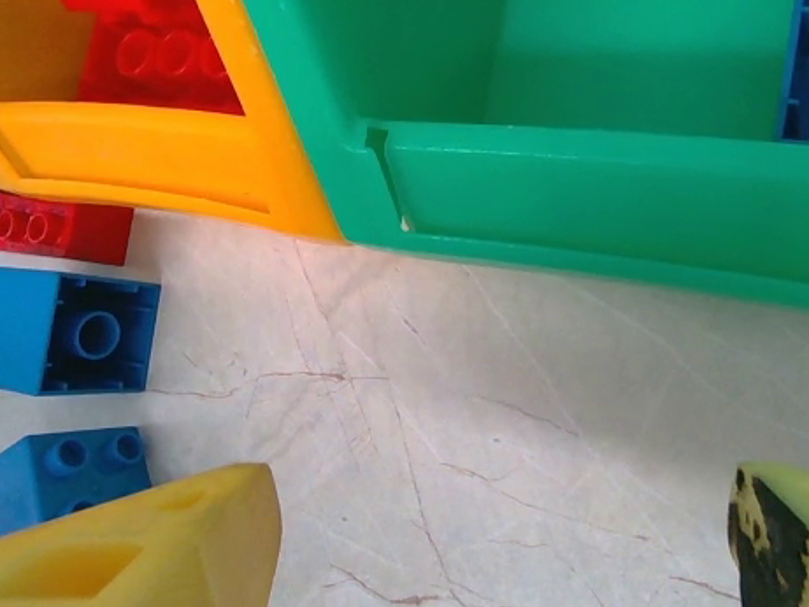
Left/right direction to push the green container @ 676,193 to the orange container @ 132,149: left.
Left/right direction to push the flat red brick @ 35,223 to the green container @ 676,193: right.
